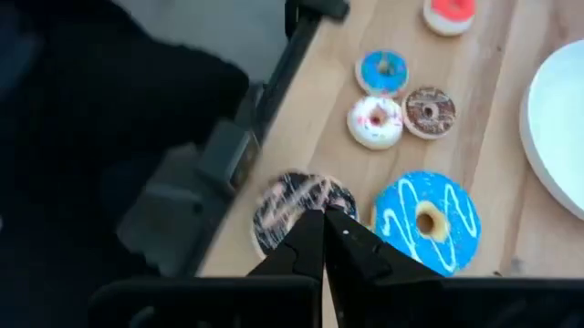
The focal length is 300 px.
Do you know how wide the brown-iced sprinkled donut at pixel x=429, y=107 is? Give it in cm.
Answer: Best guess: 4.5 centimetres.
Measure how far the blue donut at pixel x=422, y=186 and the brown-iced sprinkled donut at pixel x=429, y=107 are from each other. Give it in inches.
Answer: Estimated: 2.9 inches.
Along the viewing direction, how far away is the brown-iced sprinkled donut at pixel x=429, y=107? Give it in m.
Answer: 0.253 metres.
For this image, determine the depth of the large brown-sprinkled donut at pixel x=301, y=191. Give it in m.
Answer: I'd estimate 0.213 metres.
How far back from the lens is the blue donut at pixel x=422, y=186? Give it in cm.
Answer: Depth: 22.2 centimetres.
